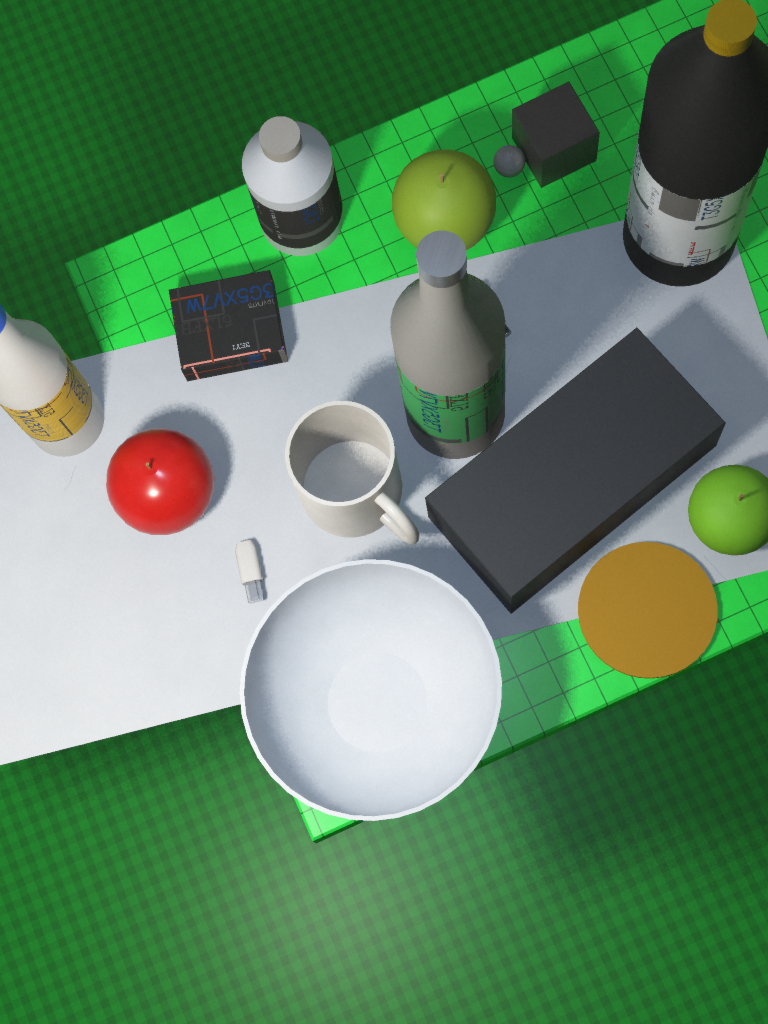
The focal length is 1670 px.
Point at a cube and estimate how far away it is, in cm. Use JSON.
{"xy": [555, 134], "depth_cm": 128.3}
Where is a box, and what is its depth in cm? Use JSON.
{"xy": [228, 325], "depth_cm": 128.5}
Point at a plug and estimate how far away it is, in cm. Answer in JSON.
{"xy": [250, 570], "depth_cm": 125.0}
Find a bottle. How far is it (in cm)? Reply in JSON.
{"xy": [698, 148], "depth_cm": 107.7}
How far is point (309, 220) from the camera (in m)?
1.267
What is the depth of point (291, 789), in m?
1.145
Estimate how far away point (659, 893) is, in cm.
183.8
